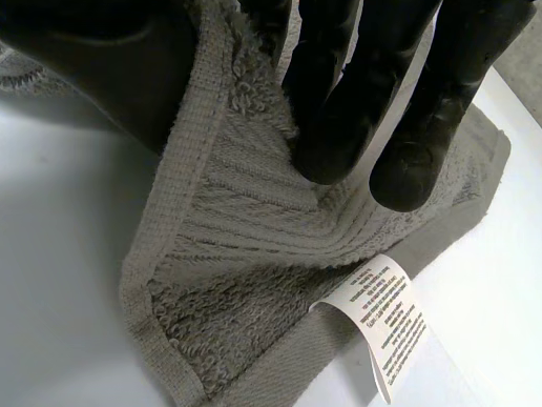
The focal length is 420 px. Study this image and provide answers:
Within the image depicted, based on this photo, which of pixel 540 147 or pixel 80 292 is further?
pixel 540 147

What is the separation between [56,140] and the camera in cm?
12.8

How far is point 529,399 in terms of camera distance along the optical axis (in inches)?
7.91

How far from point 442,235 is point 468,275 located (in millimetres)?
27

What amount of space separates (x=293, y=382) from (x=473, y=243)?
0.174m

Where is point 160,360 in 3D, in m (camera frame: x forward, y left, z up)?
(0.111, 0.030, -0.043)

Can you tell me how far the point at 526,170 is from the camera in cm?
42.0

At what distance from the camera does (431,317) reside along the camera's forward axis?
0.621 ft

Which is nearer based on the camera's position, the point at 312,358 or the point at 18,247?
the point at 18,247

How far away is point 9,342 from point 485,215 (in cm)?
28.1

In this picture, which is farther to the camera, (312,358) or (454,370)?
(454,370)

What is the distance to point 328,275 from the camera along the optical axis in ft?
0.529

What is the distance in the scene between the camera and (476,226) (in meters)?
0.268

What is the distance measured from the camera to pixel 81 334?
106 mm

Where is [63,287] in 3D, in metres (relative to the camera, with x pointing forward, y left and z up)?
(0.109, 0.055, -0.022)

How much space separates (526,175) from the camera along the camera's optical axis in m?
0.412
